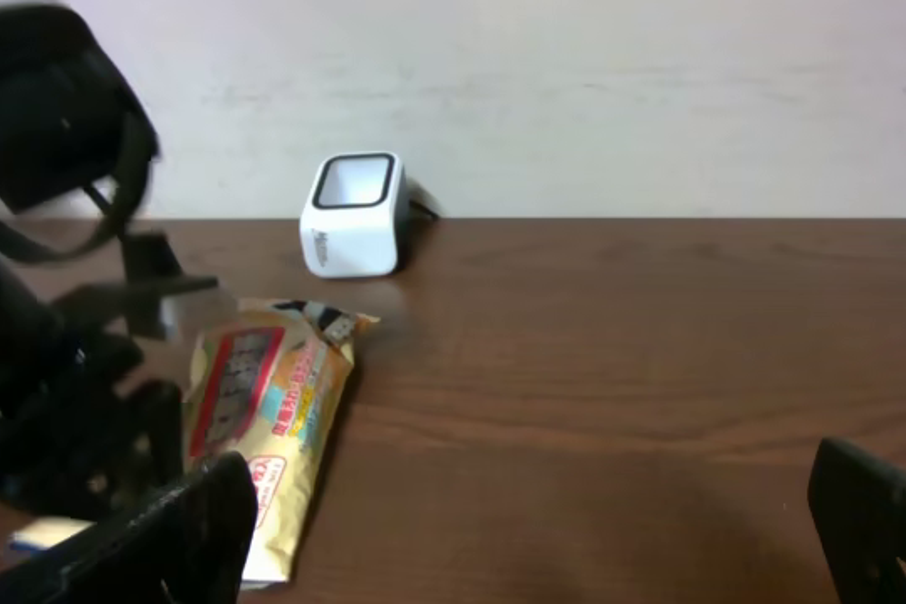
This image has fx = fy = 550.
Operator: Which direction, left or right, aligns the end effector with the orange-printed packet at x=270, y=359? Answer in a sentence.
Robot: With respect to the fingers, the orange-printed packet at x=270, y=359 is located on the left.
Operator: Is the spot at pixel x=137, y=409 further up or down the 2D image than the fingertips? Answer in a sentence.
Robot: In the 2D image, the spot at pixel x=137, y=409 appears further up.
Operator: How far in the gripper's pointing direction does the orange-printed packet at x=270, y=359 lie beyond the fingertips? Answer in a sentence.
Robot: Along the gripper's pointing direction, the orange-printed packet at x=270, y=359 lies ahead of the fingertips by 8.3 in.
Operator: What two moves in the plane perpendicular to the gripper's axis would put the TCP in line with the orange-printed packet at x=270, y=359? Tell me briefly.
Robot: The gripper should go 6.0 in left and 3.9 in down.
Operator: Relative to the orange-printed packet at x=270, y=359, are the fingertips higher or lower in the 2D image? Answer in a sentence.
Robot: The fingertips are lower in the 2D image.
